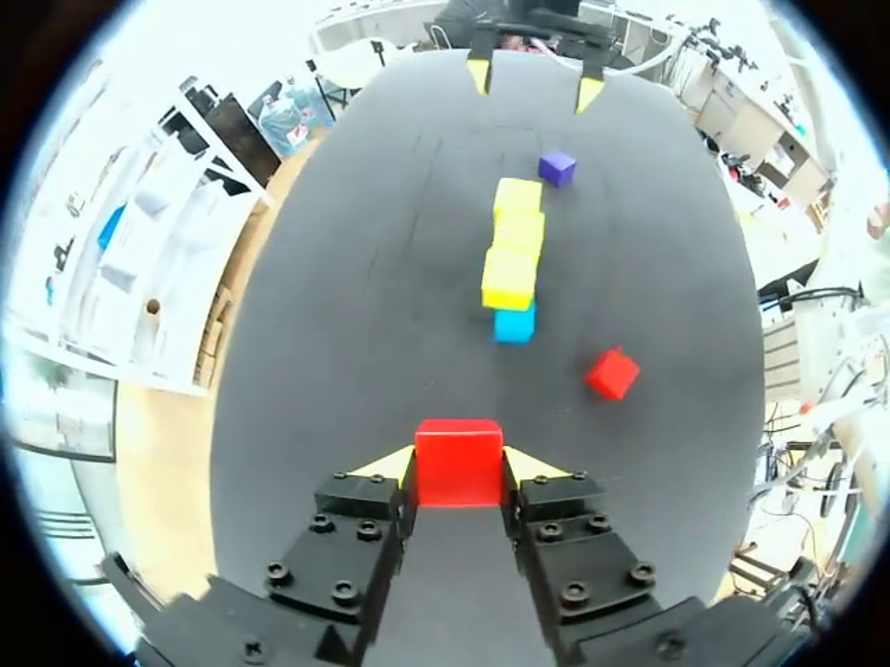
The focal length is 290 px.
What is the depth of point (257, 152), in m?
1.25
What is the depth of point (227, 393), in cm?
27.5
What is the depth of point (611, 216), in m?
0.28
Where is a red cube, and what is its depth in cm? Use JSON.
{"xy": [613, 374], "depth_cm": 21.2}
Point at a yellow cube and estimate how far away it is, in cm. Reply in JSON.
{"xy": [508, 277], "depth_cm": 17.6}
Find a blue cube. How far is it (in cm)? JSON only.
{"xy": [515, 325], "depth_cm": 22.8}
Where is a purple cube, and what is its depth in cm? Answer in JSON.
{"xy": [558, 166], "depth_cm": 26.7}
